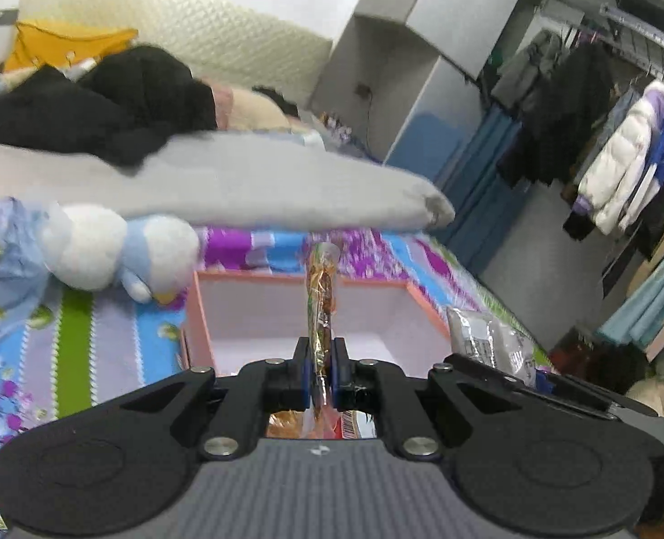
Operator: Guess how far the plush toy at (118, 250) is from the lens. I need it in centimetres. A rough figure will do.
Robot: 36 cm
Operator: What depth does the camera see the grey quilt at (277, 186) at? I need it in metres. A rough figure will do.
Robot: 0.73 m
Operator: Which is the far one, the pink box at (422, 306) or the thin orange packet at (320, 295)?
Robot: the pink box
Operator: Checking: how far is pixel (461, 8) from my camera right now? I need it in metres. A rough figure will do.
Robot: 1.39 m
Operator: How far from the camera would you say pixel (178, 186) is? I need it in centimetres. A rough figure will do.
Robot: 58 cm
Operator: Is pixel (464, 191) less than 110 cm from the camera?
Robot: nope
